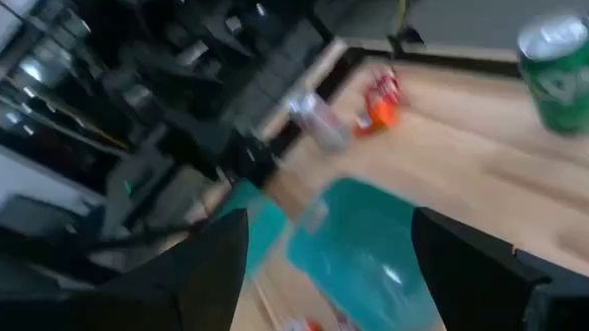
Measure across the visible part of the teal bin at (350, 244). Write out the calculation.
Real size: about 21.0 cm
Edge pixels: (316, 200), (436, 313)
Size in pixels = sqrt((436 - 316)^2 + (313 - 200)^2) = 165 px
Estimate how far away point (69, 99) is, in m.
2.945
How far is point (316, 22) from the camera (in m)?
2.716
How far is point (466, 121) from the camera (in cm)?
47.4
